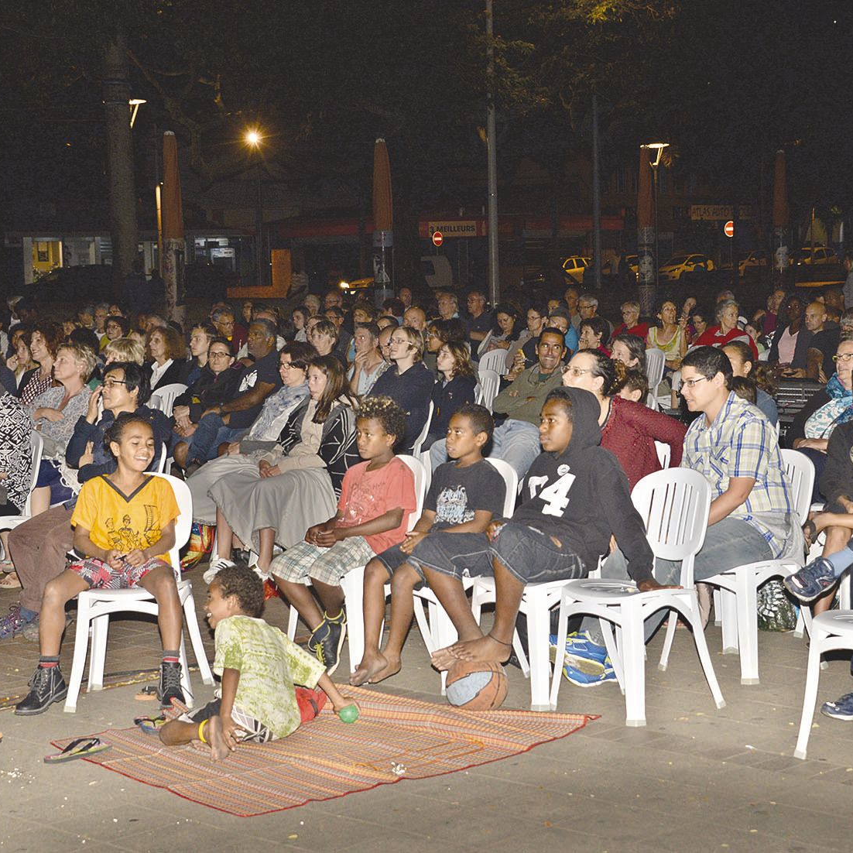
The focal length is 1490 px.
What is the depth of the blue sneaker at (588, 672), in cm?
689.8
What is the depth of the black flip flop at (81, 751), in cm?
592.6
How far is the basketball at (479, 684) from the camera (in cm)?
637.9
